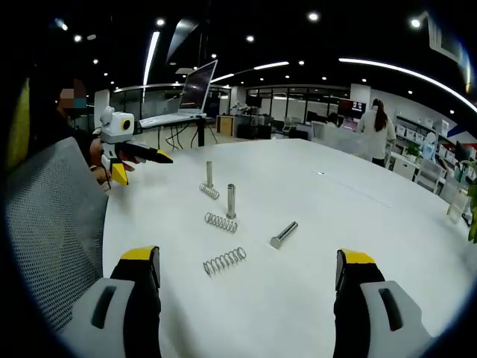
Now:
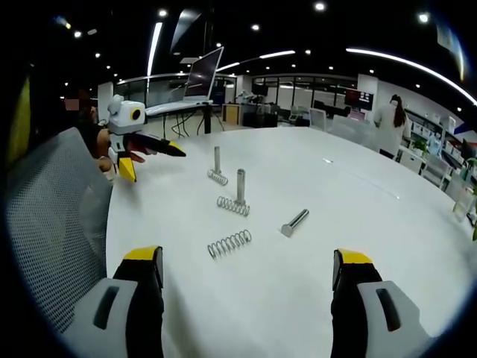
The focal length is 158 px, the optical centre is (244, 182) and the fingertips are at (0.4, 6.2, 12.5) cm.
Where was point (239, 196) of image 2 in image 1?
[230, 210]
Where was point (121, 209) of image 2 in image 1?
[115, 221]
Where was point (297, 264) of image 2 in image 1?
[287, 275]
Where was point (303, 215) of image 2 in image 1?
[292, 227]
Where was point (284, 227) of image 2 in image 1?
[273, 240]
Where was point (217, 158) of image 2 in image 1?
[209, 172]
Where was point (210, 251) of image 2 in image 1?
[205, 268]
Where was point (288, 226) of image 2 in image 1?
[277, 238]
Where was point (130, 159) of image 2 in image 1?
[122, 166]
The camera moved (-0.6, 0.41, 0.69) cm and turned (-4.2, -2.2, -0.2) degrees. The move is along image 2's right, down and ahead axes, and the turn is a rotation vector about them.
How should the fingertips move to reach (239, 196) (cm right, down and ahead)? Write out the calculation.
In image 1: (230, 210)
Lens distortion: small
With the camera's turn undone = (230, 210) rotated by (4.2, 2.2, 0.2) degrees = (236, 198)
Disparity in x = 236 − 239 = -3 px, too small to triangulate
Depth ≈ 24.4 cm
Right of the camera = (x − centre x) × depth ÷ focal length = (239 − 244) × 24.4 ÷ 158 = -0.8 cm
Down from the camera = (y − centre y) × depth ÷ focal length = (196 − 182) × 24.4 ÷ 158 = 2.2 cm
Offset = (right, down, depth) − fingertips = (-0.8, 2.2, 24.4) − (0.4, 6.2, 12.5) = (-1.2, -4.0, 11.9) cm
Would the fingertips close on that exact spot? no
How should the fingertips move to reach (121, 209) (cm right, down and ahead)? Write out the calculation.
In image 1: (115, 221)
Lens distortion: too large to triangulate
Depth ≈ 21.0 cm
Right of the camera ≈ -21.6 cm
Down from the camera ≈ 4.9 cm
Offset = (right, down, depth) − fingertips = (-21.6, 4.9, 21.0) − (0.4, 6.2, 12.5) = (-22.0, -1.3, 8.5) cm
Would the fingertips close on that exact spot? no
